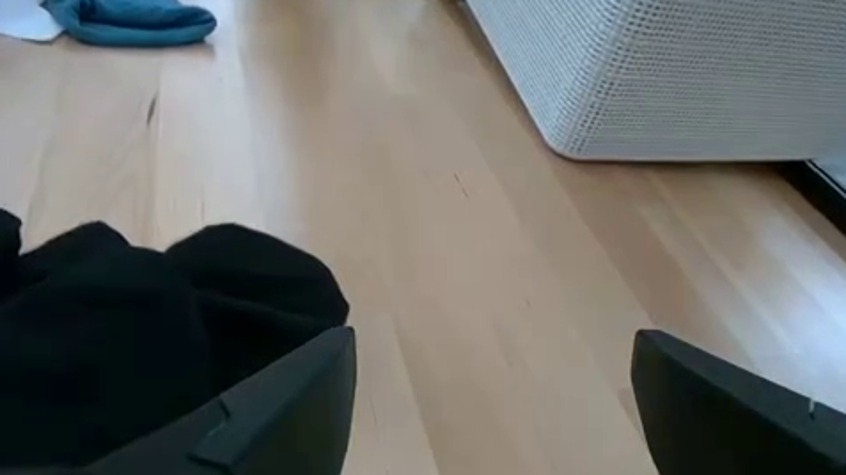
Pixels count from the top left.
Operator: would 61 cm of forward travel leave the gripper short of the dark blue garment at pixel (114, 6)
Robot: no
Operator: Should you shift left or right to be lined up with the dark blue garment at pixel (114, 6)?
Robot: left
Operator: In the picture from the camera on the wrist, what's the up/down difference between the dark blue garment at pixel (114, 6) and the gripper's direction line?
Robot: up by 8.1 cm
